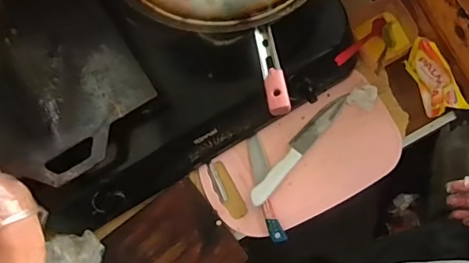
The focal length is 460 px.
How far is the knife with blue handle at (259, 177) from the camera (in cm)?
76.3
